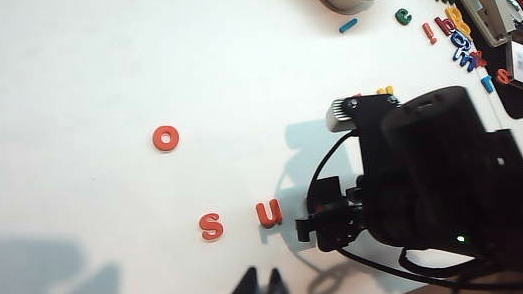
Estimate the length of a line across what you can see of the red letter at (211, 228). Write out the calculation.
Actual span ~ 2.4 cm
Opposite edges: (208, 214), (214, 239)
Span in the image = sqrt((214 - 208)**2 + (239 - 214)**2) = 26 px
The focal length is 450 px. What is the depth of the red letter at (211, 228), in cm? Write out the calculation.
Distance from the camera = focal length * actual span / span in the image = 450 * 2.4 / 26 = 41.5 cm
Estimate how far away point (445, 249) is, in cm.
30.9
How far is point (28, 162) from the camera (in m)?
0.393
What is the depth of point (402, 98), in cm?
58.1
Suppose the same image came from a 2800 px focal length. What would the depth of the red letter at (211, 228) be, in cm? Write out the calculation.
Distance from the camera = focal length * actual span / span in the image = 2800 * 2.4 / 26 = 258.5 cm
